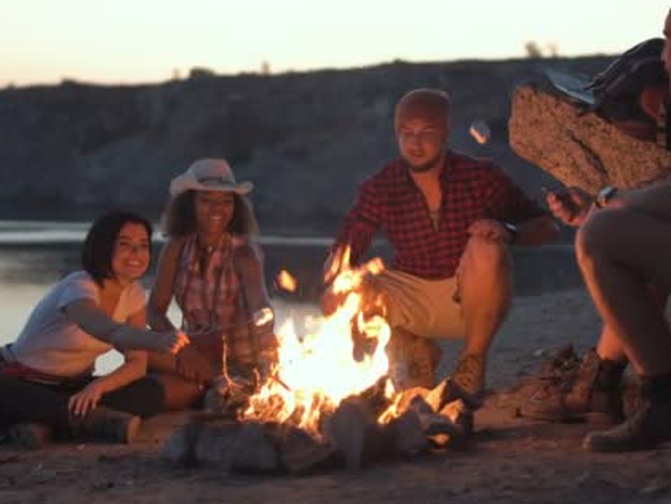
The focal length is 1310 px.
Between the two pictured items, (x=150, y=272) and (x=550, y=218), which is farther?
(x=150, y=272)

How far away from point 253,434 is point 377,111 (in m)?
35.5

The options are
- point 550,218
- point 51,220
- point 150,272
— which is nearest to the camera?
point 550,218

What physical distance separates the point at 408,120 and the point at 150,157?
35.9 m

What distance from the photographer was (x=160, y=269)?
6380 mm

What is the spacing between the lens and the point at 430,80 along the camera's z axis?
40.8 metres

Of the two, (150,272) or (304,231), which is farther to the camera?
(304,231)

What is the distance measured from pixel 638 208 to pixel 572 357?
1.46 metres

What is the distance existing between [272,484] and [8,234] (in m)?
21.9

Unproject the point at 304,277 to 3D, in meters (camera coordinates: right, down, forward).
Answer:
(-0.39, 0.32, 16.38)

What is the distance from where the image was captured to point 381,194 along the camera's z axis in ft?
19.9

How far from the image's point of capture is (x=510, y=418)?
17.1 ft

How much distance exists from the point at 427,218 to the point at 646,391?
2000 mm

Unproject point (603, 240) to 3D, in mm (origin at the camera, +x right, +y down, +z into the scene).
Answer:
(838, -35, 4108)

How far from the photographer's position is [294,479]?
4.15 meters

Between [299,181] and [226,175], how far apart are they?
28.5 metres

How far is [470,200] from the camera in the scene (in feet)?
19.6

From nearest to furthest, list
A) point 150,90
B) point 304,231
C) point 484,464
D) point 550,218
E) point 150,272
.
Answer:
point 484,464, point 550,218, point 150,272, point 304,231, point 150,90

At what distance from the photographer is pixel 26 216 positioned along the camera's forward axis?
32.3m

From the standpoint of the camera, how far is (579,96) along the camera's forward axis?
18.8 feet

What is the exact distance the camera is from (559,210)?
4694 millimetres

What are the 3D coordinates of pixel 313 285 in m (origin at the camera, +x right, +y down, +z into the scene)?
(-0.26, 0.40, 15.74)
